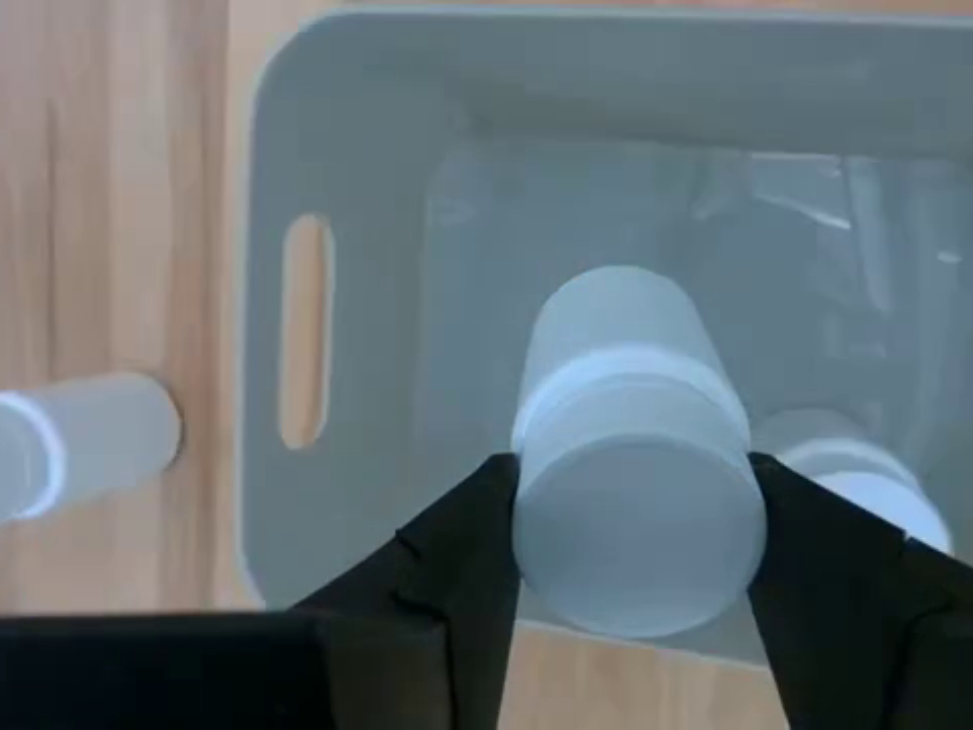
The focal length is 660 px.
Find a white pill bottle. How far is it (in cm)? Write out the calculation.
Position in the image: (629, 477)
Edge pixels: (518, 454), (749, 449)
Size in the image = √((749 - 518)² + (454 - 449)²) = 231 px
Physical size ≈ 3.5 cm
Depth = focal length × physical size / size in the image = 660 × 3.5 / 231 = 10.0 cm
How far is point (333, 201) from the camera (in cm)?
16.2
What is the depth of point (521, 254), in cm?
21.1
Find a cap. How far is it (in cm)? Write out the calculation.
Position in the image: (623, 532)
Edge pixels: (639, 376), (639, 637)
Size in the image = 637 - 376 = 261 px
Physical size ≈ 4.1 cm
Depth = focal length × physical size / size in the image = 660 × 4.1 / 261 = 10.4 cm
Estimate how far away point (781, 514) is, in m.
0.08
